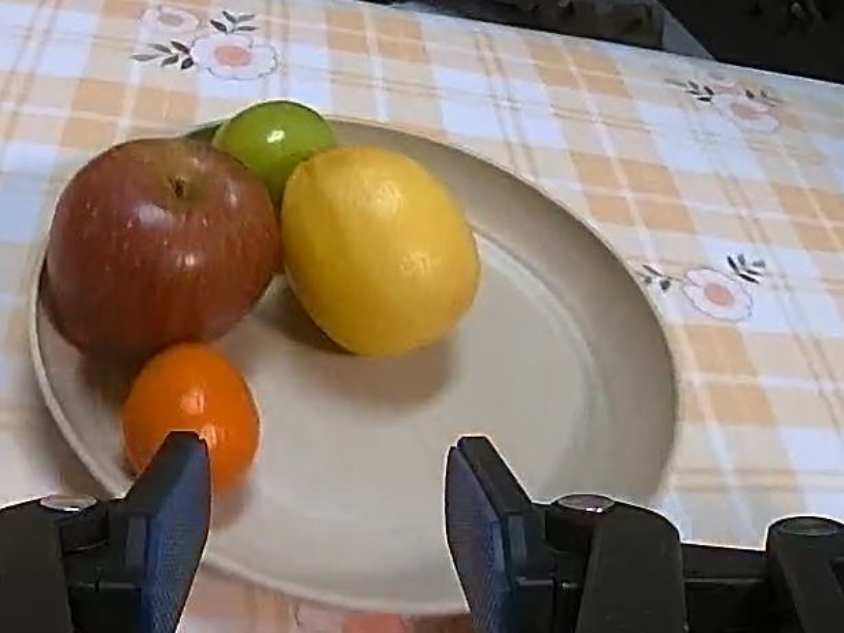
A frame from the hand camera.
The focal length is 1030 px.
[request] To keep the green lime @ (275,132) in the shot while discarding one half, left or right, which half goes?
1: right
2: left
[reply] 1
[request] Rotating the picture 90 degrees counterclockwise, which would sit farther left, the green lime @ (275,132) or the red apple @ (161,249)?
1: the red apple
2: the green lime
[reply] 2
[request] If the camera had to dodge the green lime @ (275,132), which way should it dodge, left or right?
1: left
2: right
[reply] 2
[request] Tearing strips off a print of this image starting at its top, which of the green lime @ (275,132) or the red apple @ (161,249) is torn away first?
1: the red apple
2: the green lime
[reply] 2
